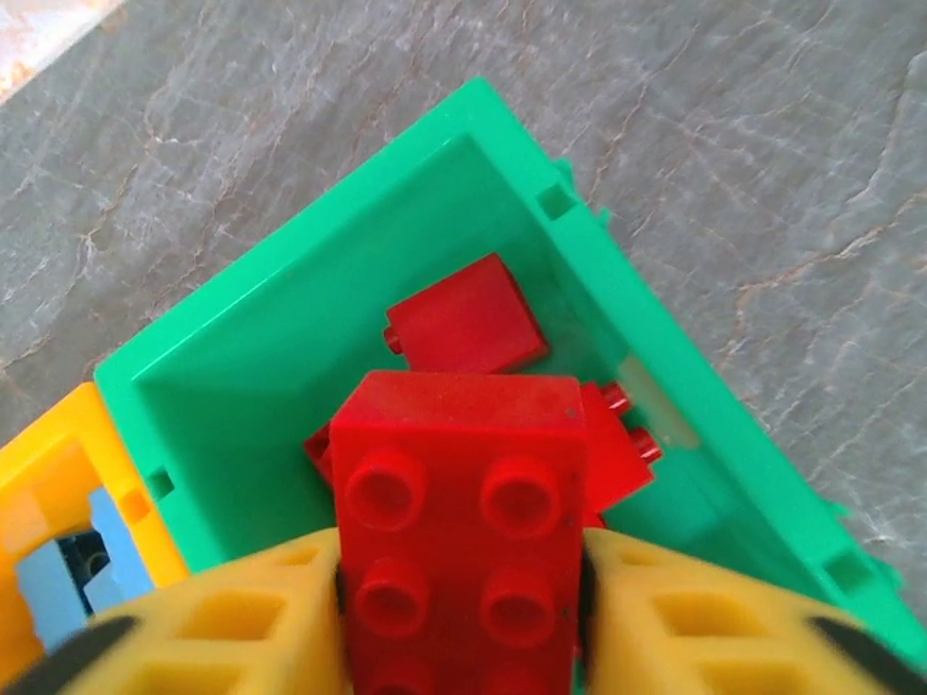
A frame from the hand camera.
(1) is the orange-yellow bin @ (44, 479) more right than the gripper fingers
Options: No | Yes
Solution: No
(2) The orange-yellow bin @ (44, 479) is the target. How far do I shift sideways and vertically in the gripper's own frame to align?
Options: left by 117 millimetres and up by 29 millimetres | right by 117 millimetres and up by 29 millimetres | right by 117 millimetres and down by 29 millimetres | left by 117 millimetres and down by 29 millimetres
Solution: left by 117 millimetres and down by 29 millimetres
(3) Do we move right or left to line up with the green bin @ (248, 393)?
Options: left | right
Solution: left
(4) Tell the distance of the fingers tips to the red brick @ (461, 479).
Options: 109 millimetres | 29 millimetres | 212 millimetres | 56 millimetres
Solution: 29 millimetres
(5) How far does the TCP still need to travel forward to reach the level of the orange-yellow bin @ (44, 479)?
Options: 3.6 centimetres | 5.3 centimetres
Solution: 5.3 centimetres
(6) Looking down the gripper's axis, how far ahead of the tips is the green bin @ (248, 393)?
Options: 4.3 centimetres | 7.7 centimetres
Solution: 7.7 centimetres
